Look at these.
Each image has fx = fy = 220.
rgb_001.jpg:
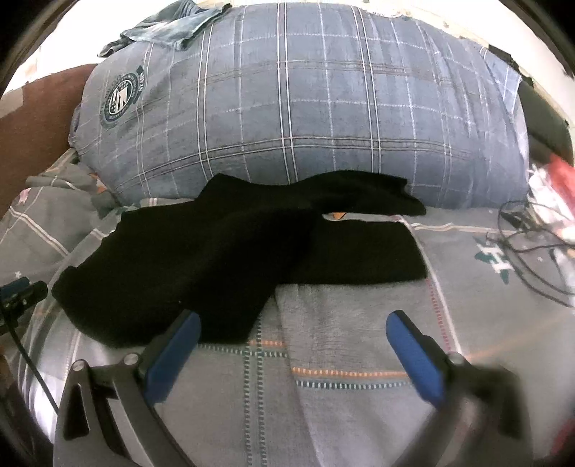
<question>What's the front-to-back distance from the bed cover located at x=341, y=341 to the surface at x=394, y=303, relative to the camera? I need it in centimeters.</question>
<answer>2.6cm.</answer>
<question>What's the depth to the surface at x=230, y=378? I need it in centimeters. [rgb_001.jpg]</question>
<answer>14.1cm.</answer>
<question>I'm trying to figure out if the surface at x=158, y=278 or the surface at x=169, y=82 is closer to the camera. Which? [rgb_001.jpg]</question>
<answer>The surface at x=158, y=278.</answer>
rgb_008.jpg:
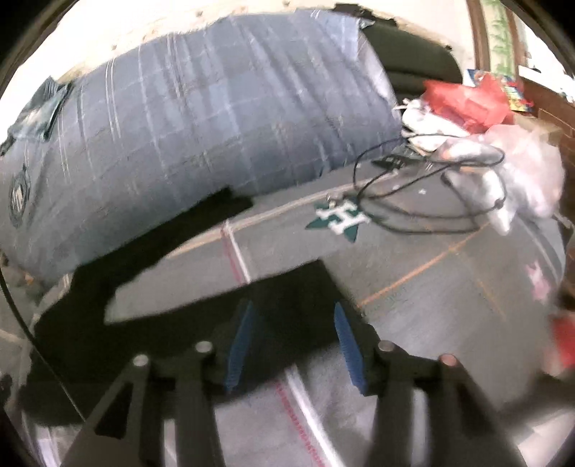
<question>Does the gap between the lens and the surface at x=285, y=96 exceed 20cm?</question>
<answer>Yes.</answer>
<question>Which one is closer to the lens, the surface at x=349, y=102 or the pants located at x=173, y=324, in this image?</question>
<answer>The pants located at x=173, y=324.</answer>
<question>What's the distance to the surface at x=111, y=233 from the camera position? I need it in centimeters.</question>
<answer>35.3cm.</answer>
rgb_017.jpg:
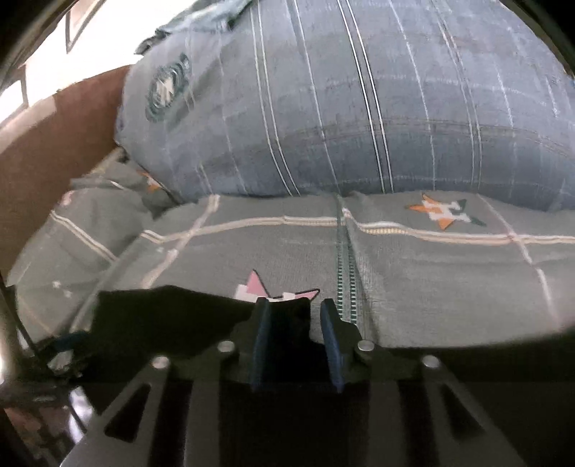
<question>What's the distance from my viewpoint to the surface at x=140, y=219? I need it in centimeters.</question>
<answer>37.3cm.</answer>
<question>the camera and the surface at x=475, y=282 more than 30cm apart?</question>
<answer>No.</answer>
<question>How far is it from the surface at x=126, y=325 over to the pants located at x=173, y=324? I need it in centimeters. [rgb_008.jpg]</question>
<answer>7.8cm.</answer>
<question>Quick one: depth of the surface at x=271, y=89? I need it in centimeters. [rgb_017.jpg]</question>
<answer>27.8cm.</answer>
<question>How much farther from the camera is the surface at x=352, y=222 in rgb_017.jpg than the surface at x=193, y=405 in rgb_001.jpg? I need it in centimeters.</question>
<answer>10.4cm.</answer>
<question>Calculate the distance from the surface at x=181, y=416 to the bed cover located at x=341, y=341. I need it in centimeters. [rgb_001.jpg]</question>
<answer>14.1cm.</answer>
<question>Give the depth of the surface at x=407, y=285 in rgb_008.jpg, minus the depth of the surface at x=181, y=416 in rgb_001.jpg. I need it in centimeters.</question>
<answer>9.0cm.</answer>
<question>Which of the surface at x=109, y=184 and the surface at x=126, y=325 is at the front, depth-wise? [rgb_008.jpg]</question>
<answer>The surface at x=126, y=325.</answer>
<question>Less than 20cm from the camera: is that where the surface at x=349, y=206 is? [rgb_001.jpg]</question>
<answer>No.</answer>
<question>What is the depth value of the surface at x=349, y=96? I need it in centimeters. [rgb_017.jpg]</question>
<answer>25.3cm.</answer>
